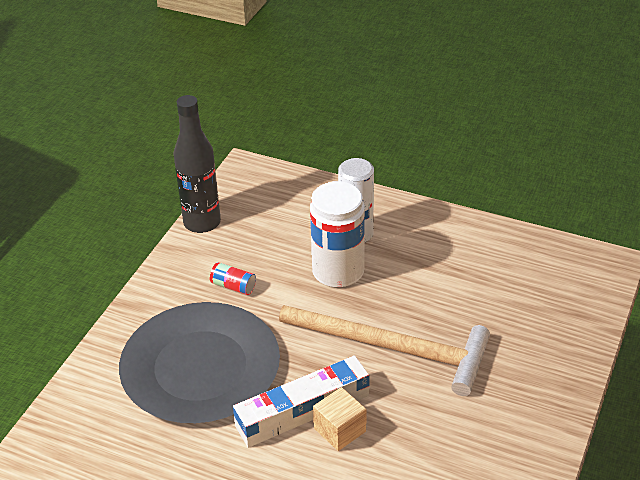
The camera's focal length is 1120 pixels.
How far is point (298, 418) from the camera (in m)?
1.468
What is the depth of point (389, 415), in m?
1.489
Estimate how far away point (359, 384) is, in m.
1.487
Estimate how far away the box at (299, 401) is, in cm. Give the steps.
Physical size: about 18.5 cm
Edges: (237, 428), (367, 373)
Size in pixels = sqrt((367 - 237)^2 + (428 - 373)^2) = 141 px
Depth = focal length * physical size / size in pixels = 1120 * 18.5 / 141 = 147.0 cm
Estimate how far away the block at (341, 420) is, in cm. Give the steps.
Physical size: about 6.5 cm
Edges: (325, 398), (354, 439)
Size in pixels = sqrt((354 - 325)^2 + (439 - 398)^2) = 50 px
Depth = focal length * physical size / size in pixels = 1120 * 6.5 / 50 = 145.6 cm
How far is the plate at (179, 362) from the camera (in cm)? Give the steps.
Physical size: about 22.0 cm
Edges: (119, 362), (278, 362)
Size in pixels = 278 - 119 = 159 px
Depth = focal length * physical size / size in pixels = 1120 * 22.0 / 159 = 155.0 cm
